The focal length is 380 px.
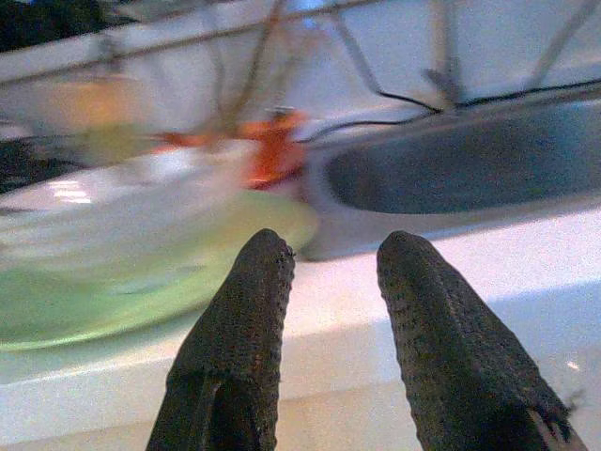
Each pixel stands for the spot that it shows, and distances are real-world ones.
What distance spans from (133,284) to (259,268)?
0.474 feet

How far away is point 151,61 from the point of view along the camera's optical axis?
60.9 centimetres

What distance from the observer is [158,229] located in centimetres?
18.9

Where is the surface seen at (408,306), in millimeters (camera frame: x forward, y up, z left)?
(78, -16, -21)

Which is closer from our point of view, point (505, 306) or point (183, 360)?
point (183, 360)

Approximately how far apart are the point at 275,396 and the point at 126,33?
0.664 m

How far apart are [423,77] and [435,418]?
65.3cm

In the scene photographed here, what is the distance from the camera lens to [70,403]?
0.180 metres

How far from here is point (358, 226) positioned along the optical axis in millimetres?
269

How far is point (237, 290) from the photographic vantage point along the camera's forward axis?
75mm

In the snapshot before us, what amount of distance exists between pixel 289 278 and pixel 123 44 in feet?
2.093

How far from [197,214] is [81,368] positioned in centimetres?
9.0

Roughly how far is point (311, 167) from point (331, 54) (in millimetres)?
236

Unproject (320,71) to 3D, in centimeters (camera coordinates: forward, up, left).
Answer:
(62.0, 25.4, -2.6)

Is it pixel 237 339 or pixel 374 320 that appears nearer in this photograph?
pixel 237 339

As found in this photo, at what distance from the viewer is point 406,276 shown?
0.265 feet

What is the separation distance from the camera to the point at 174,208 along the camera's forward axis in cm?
18.7

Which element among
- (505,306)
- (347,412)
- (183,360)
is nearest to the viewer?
(183,360)

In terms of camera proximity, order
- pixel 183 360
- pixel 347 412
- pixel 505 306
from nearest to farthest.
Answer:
pixel 183 360, pixel 505 306, pixel 347 412

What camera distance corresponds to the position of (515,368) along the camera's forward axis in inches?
2.27

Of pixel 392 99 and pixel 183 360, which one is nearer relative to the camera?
pixel 183 360

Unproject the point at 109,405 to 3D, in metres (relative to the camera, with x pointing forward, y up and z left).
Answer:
(0.182, -0.086, 0.094)

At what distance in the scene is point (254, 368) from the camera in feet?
0.203
